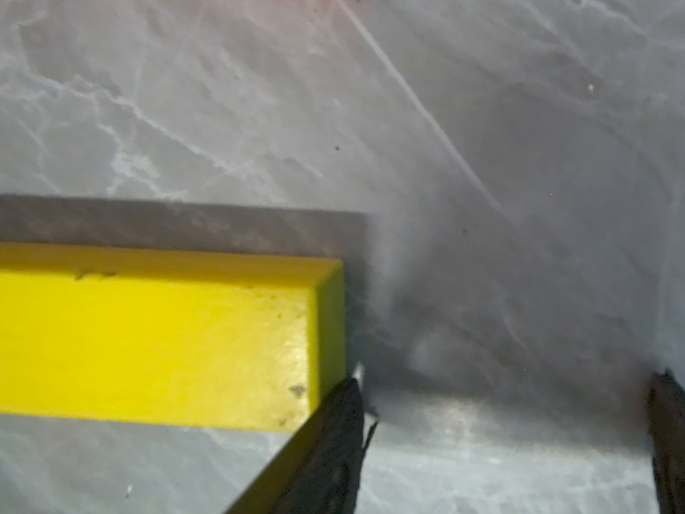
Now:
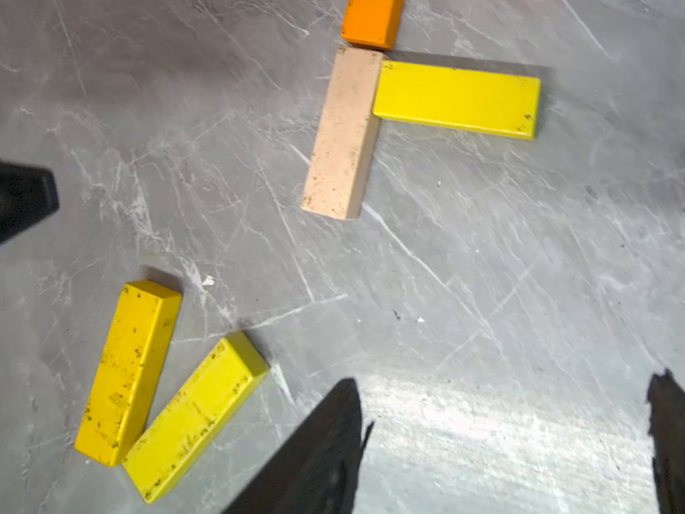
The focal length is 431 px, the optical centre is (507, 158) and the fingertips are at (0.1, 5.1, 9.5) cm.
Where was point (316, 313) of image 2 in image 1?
out of view
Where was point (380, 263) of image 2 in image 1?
out of view
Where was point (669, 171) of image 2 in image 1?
[632, 469]
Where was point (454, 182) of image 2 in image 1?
[163, 489]
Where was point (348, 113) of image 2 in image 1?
out of view
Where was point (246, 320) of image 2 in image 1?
out of view
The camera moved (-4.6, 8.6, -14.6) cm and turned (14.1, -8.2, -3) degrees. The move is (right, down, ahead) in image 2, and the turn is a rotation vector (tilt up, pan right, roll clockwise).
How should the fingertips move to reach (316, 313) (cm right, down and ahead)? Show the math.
Match in image 1: out of view, so can't triangulate
Depth ≈ 24.9 cm
Right of the camera ≈ -11.0 cm
Down from the camera ≈ 8.3 cm
From the fingertips = (right, down, depth) - fingertips = (-11.0, 8.3, 24.9) - (0.1, 5.1, 9.5) = (-11.1, 3.2, 15.4) cm
Between the fingers? no
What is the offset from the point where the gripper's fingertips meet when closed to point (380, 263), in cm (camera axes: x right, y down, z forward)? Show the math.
Match in image 1: out of view, so can't triangulate
Depth ≈ 24.5 cm
Right of the camera ≈ -7.2 cm
Down from the camera ≈ 5.6 cm
From the fingertips = (right, down, depth) - fingertips = (-7.2, 5.6, 24.5) - (0.1, 5.1, 9.5) = (-7.3, 0.5, 15.0) cm
Between the fingers? no
